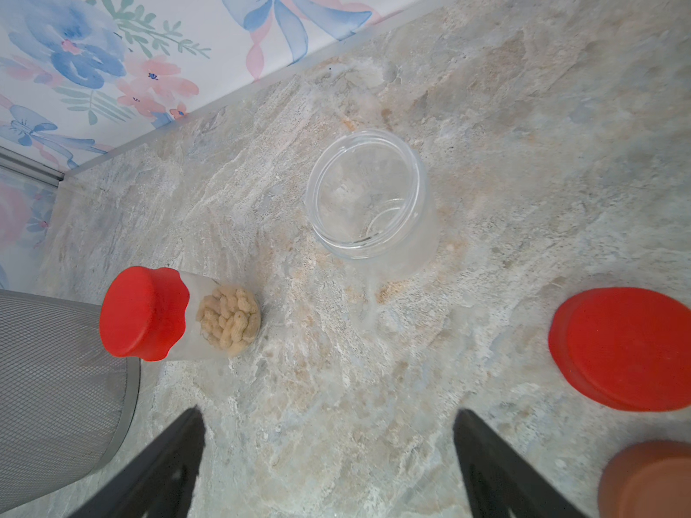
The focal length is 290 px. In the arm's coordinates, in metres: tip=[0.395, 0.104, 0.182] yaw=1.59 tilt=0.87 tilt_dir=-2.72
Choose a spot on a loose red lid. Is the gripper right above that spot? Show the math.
Loose red lid: at (635, 350)
Where the gripper would land: (421, 386)
Gap right in the image ≈ 0.129 m
Gap up in the image ≈ 0.026 m
Image right, in the arm's axes = (cos(yaw), sin(yaw)) = (cos(1.59), sin(1.59)) = (-0.019, 1.000)
Image up, in the arm's axes = (-sin(yaw), cos(yaw)) = (-1.000, -0.019)
Move = gap right × image right + gap up × image up = 0.129 × (-0.019, 1.000) + 0.026 × (-1.000, -0.019) = (-0.028, 0.129) m
New position = tip + move = (0.395, 0.104) + (-0.028, 0.129) = (0.367, 0.233) m
Length of the move = √((-0.028)² + 0.129²) = 0.132 m
Lined up (within 0.02 m)? 0.132 ≥ 0.02, so no
